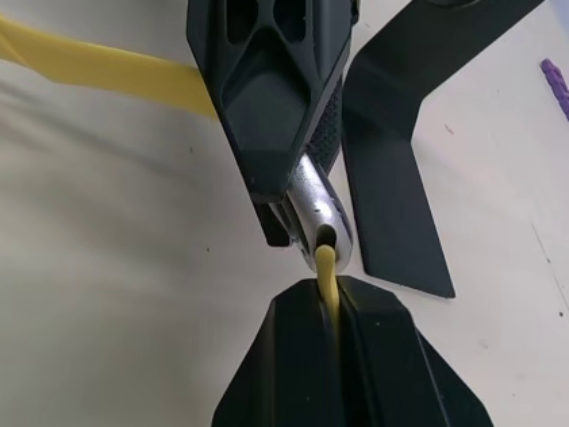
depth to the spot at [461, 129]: 14.3 inches.
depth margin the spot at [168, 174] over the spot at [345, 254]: 3.3 inches.
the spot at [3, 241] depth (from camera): 5.3 inches.
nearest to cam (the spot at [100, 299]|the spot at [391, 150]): The spot at [100, 299].
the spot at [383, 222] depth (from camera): 9.6 inches.
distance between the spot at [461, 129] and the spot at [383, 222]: 6.0 inches.
